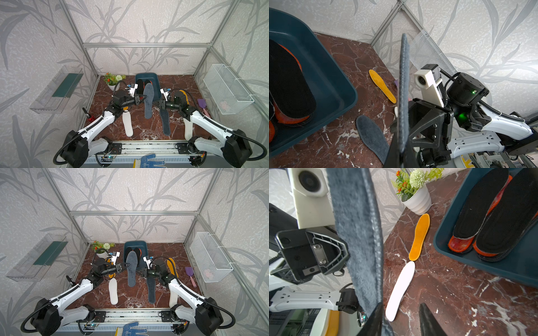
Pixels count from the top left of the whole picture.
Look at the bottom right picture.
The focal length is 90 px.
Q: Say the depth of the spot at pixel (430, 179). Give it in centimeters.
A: 38.4 centimeters
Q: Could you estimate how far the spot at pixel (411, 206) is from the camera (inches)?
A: 17.9 inches
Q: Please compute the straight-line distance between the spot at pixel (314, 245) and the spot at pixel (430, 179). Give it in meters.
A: 0.443 meters
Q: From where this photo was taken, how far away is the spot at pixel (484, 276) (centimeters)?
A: 22.4 centimeters
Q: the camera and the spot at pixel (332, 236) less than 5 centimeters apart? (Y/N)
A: N
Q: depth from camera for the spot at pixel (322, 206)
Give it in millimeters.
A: 144 millimeters
